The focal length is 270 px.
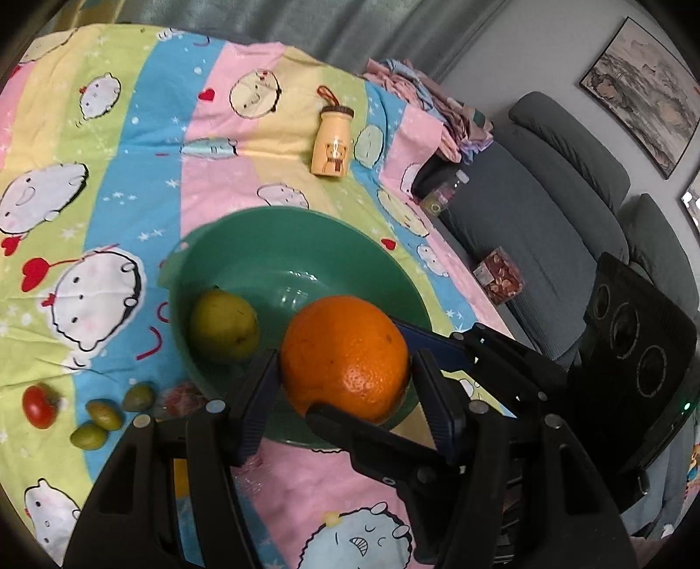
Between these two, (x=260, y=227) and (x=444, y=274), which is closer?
(x=260, y=227)

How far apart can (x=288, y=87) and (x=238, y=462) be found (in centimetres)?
52.9

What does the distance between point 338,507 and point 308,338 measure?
0.16 meters

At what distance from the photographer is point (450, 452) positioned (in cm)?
6.8

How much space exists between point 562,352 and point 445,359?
2.469ft

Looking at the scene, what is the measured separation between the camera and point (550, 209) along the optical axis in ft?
2.14

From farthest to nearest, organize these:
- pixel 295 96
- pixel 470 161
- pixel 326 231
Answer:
pixel 470 161 > pixel 295 96 > pixel 326 231

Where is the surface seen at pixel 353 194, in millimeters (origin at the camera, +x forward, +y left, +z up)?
(503, -4, 179)

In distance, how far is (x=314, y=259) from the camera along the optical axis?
280 mm

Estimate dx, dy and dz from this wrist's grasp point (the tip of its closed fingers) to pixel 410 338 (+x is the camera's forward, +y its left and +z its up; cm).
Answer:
(1.2, -3.3, 0.6)

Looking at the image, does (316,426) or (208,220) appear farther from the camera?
(208,220)

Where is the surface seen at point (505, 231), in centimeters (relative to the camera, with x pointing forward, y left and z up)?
(65.0, -42.9, 15.1)

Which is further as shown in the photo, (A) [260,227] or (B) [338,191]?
(B) [338,191]

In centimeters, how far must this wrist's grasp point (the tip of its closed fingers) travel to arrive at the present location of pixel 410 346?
3.5

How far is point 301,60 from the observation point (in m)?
0.35

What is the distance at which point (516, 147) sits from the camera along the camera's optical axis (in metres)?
0.73

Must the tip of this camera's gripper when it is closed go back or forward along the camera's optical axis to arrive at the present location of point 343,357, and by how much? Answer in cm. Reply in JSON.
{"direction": "back", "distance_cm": 2.7}

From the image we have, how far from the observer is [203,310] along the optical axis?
17.0 centimetres

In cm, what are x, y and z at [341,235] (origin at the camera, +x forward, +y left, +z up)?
(26.7, 0.9, 5.1)

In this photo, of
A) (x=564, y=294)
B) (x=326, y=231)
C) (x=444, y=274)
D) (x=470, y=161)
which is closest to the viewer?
(x=326, y=231)

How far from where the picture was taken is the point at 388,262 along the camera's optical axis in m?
0.26

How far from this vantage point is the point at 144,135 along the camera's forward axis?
28.3cm

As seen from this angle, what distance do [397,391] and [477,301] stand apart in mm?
514

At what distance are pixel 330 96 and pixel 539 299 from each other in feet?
2.33

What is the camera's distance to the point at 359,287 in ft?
0.94

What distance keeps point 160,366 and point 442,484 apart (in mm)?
205

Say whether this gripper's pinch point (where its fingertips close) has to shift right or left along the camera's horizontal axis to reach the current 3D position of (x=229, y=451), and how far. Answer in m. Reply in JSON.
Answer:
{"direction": "left", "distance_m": 0.034}
